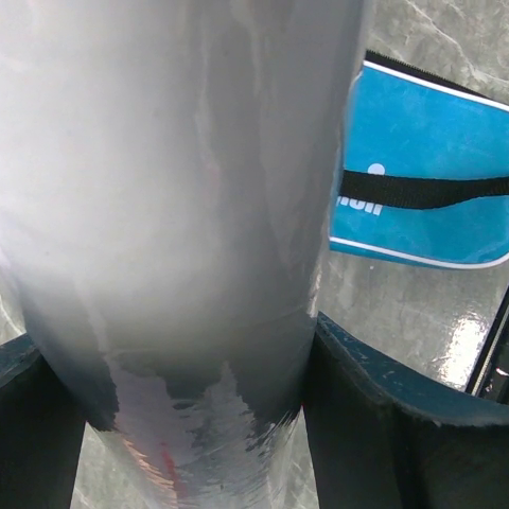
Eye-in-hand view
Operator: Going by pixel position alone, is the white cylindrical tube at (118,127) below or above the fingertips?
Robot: Above.
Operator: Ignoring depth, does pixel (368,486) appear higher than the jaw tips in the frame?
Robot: No.
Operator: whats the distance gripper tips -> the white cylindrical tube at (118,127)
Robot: 10.0 centimeters.
